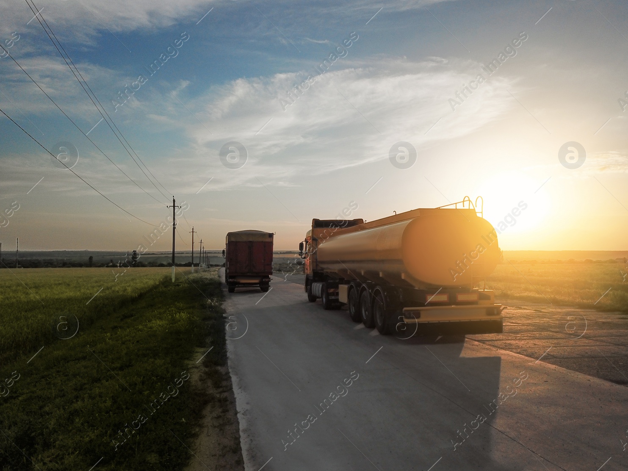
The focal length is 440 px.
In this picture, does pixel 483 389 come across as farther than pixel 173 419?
Yes

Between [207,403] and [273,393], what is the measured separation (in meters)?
1.01

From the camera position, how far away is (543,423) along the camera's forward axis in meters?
5.30

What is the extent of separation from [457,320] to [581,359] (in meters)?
2.69

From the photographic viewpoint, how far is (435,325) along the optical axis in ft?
34.4

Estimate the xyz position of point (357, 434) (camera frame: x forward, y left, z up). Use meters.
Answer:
(5.10, -0.51, -2.35)

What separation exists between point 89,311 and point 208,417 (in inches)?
541

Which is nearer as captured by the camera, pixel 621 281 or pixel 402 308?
pixel 402 308

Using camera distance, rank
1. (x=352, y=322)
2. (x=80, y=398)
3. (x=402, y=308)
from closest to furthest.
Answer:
(x=80, y=398)
(x=402, y=308)
(x=352, y=322)

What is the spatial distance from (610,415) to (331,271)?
11954 millimetres

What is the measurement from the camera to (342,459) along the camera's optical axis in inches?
177

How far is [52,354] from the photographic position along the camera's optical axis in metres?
9.69

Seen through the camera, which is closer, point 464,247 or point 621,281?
point 464,247

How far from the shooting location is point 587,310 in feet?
53.6

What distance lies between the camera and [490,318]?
10.7m

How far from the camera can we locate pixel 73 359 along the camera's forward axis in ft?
30.1

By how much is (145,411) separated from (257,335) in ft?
20.1

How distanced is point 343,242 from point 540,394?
369 inches

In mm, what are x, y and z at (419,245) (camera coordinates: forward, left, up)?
(10355, -2506, -246)

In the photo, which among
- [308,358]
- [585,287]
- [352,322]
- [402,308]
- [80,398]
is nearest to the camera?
[80,398]

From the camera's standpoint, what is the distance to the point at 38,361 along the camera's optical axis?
9297mm

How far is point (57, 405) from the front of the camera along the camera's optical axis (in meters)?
6.28

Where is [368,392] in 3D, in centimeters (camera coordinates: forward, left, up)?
(659, -83, -240)
